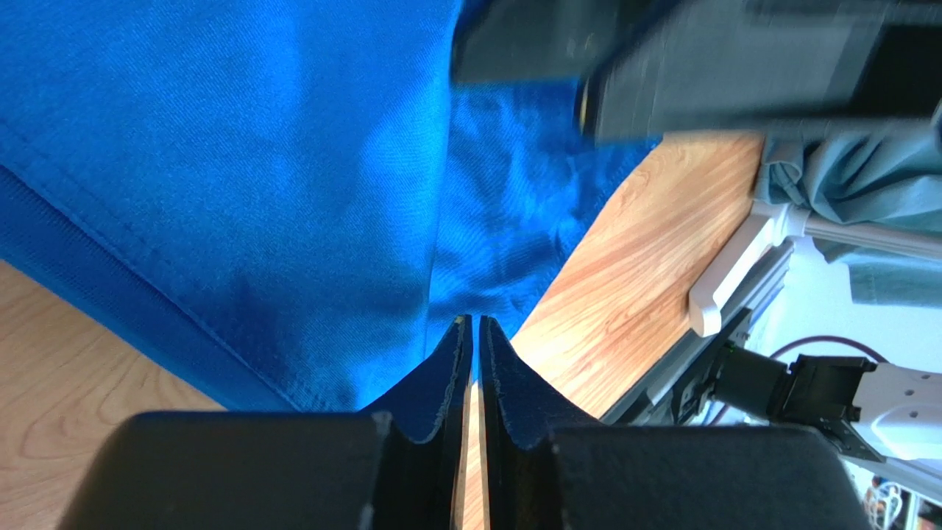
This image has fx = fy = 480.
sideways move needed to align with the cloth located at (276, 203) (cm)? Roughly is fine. 5 left
